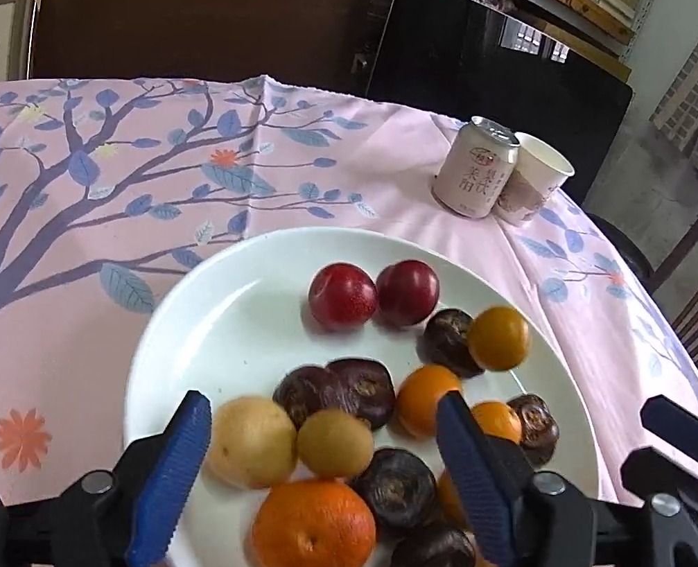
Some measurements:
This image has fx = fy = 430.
Give me the direct distance from the small brown fruit @ (336,443) to the spot at pixel (298,532).
[A] 6 centimetres [B] 4 centimetres
B
Which is more close to camera, the small brown fruit @ (336,443) or the spot at pixel (298,532)?
[A] the spot at pixel (298,532) [B] the small brown fruit @ (336,443)
A
Looking at this photo, what's the depth of the spot at pixel (215,145)?
[A] 20 centimetres [B] 37 centimetres
B
What distance separates the spot at pixel (223,284) from the spot at pixel (27,238)?
[A] 2 centimetres [B] 4 centimetres [C] 15 centimetres [D] 8 centimetres
C
Of the two, the spot at pixel (196,385) and the spot at pixel (223,284), which one is farther back?
[A] the spot at pixel (223,284) [B] the spot at pixel (196,385)
A
I'm wondering how far the spot at pixel (215,145) is from the spot at pixel (196,385).
[A] 25 centimetres [B] 37 centimetres [C] 18 centimetres [D] 12 centimetres
A
how far between the spot at pixel (197,486) and the spot at pixel (492,378)
[A] 19 centimetres [B] 11 centimetres
A
